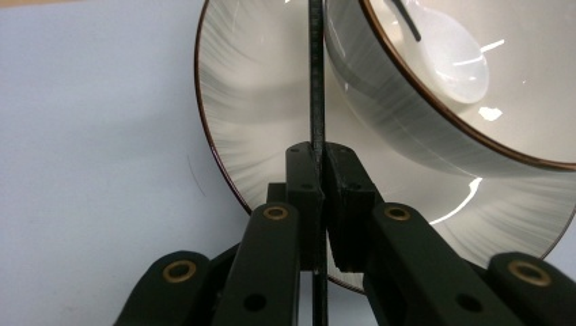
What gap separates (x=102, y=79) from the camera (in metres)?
0.134

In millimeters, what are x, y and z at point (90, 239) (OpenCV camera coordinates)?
(-80, 31, 119)

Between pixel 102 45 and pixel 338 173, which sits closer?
pixel 338 173

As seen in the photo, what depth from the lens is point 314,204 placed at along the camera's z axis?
0.078 meters

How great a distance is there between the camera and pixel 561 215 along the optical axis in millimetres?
127

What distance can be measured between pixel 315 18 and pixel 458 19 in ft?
0.263

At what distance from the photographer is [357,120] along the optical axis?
0.476 feet

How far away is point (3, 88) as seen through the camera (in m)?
0.125

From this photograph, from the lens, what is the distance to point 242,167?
4.50 inches

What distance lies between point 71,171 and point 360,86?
0.398 ft

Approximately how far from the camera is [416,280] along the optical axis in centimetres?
5.4

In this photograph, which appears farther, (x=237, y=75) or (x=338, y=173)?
(x=237, y=75)

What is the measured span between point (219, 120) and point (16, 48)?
10.1 centimetres

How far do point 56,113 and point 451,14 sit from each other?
0.595 feet

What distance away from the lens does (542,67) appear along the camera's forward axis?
121 millimetres

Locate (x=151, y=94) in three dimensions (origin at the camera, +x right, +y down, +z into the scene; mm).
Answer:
(-63, -32, 136)

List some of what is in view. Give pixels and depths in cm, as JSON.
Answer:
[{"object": "matching white bowl", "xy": [435, 129], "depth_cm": 8.0}, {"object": "thin black chopstick", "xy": [317, 82], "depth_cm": 9.9}, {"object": "white ceramic spoon", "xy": [444, 59], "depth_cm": 13.3}]
